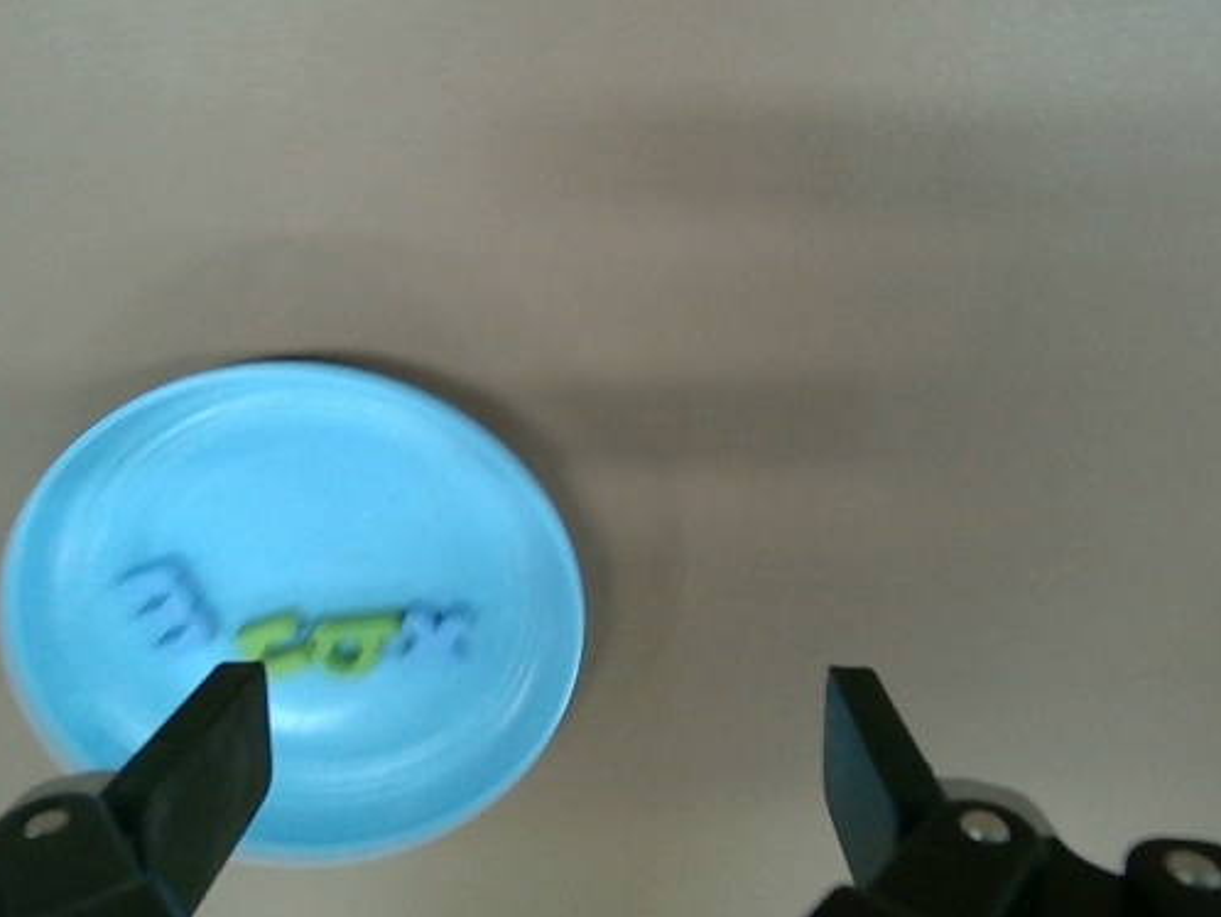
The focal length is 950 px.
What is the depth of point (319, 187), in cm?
31.4
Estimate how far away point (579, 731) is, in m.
0.39
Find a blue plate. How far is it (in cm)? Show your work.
Location: (312, 521)
Endpoints: (44, 477), (550, 733)
Size in the image = √((550 − 44)² + (733 − 477)²) = 567 px
Real size ≈ 19.7 cm
Distance = focal length × real size / size in the image = 950 × 19.7 / 567 = 33.0 cm
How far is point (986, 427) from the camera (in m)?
0.36
